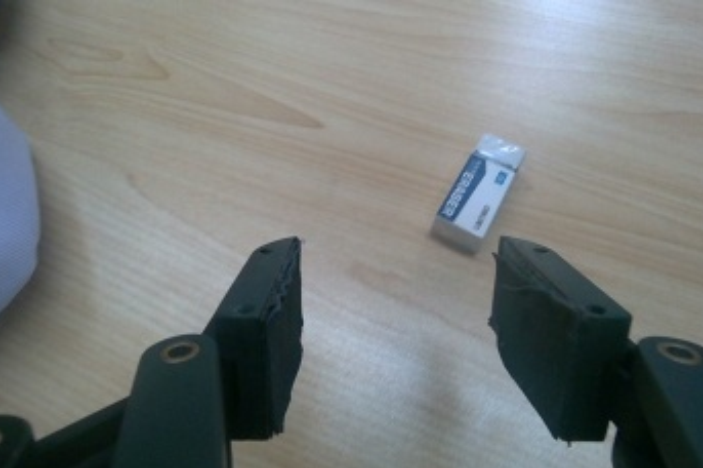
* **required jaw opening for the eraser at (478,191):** 1.7 cm
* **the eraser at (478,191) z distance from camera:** 15.2 cm
